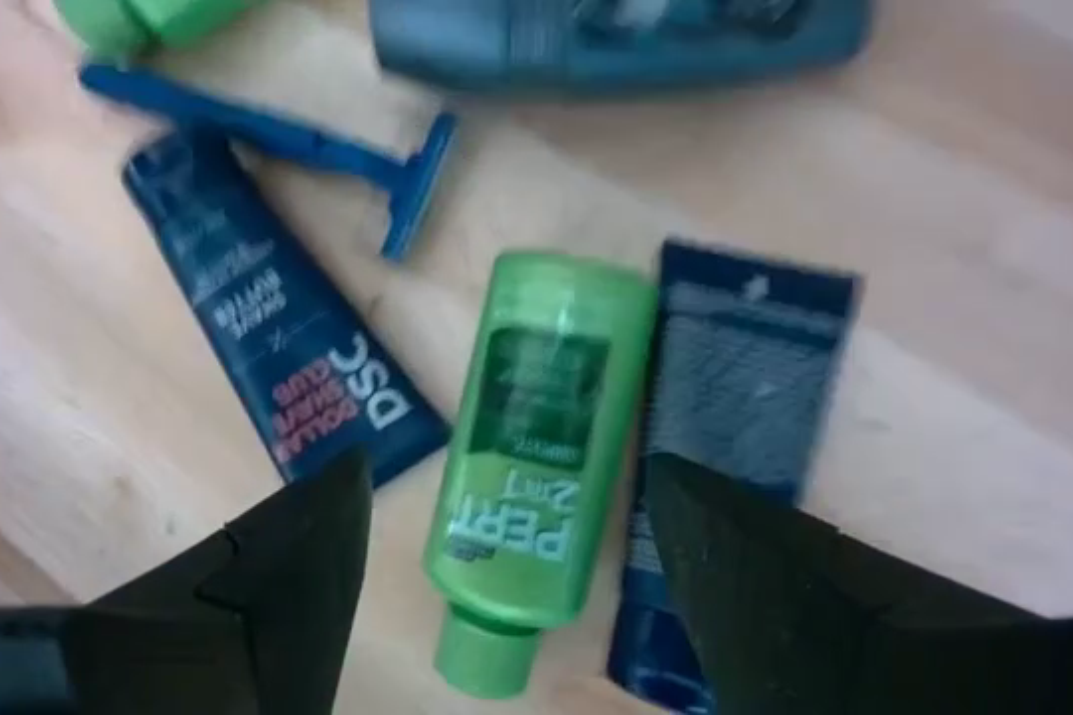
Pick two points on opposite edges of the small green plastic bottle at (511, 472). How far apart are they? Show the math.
Actual size ~ 3.7 cm
Opposite edges: (448, 457), (612, 496)
Size in pixels = sqrt((612 - 448)**2 + (496 - 457)**2) = 169 px
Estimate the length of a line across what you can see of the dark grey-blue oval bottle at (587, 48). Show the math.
Actual size ~ 10.5 cm
Opposite edges: (376, 48), (859, 48)
Size in pixels = 859 - 376 = 483 px
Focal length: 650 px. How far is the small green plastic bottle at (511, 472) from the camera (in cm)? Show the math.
Distance from the camera = focal length * actual size / size in pixels = 650 * 3.7 / 169 = 14.2 cm
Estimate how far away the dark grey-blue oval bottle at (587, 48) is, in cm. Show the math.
Distance from the camera = focal length * actual size / size in pixels = 650 * 10.5 / 483 = 14.1 cm
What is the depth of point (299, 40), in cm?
18.4
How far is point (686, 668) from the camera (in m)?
0.132
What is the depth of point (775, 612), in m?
0.071
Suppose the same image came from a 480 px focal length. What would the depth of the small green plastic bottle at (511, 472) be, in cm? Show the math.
Distance from the camera = focal length * actual size / size in pixels = 480 * 3.7 / 169 = 10.5 cm
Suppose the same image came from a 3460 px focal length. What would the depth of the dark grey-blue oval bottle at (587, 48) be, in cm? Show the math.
Distance from the camera = focal length * actual size / size in pixels = 3460 * 10.5 / 483 = 75.2 cm
